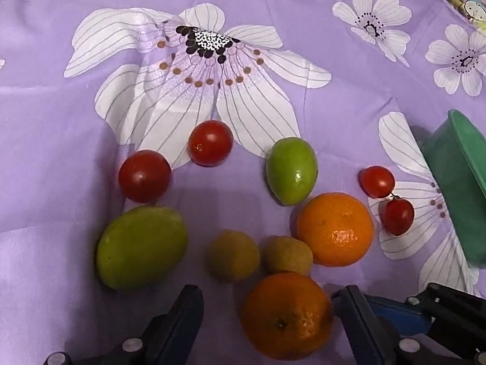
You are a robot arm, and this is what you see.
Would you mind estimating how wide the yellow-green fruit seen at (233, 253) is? 3 cm
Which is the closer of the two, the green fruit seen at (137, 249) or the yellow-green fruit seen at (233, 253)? the green fruit
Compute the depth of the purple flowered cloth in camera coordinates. 14 cm
